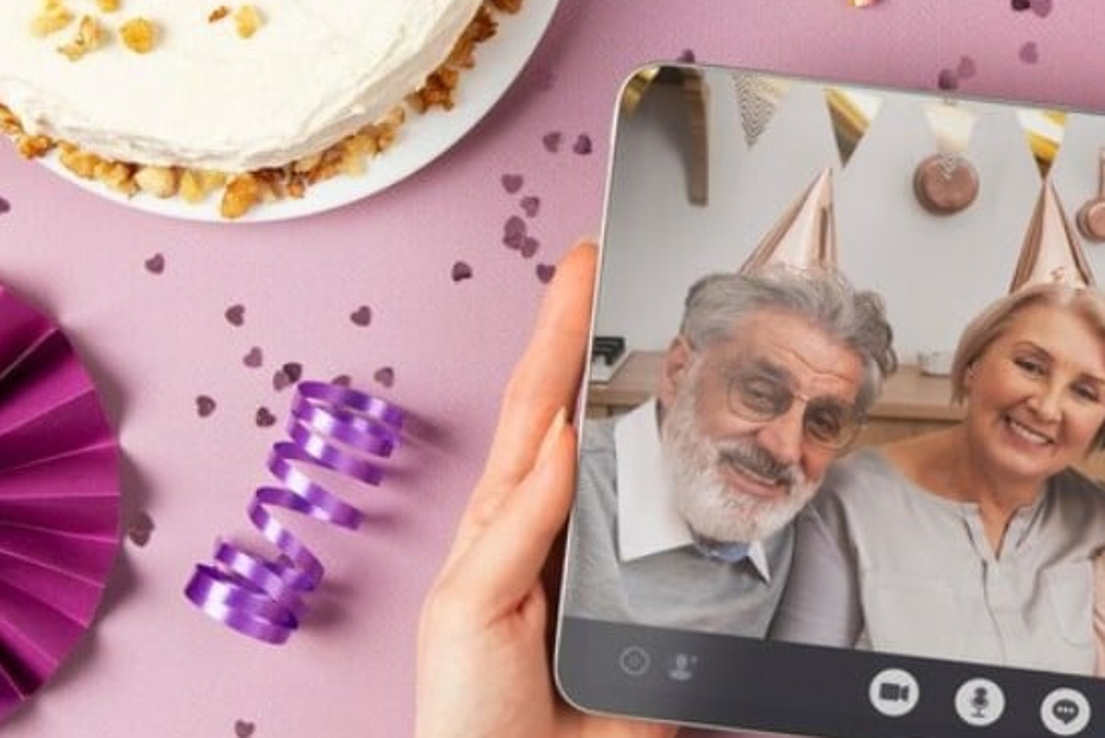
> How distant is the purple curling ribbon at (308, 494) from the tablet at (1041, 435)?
The real-world distance between the tablet at (1041, 435) and the purple curling ribbon at (308, 494) is approximately 20.7 cm.
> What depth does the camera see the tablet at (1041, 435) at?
The camera's distance to the tablet at (1041, 435) comes out to 78.9 cm.
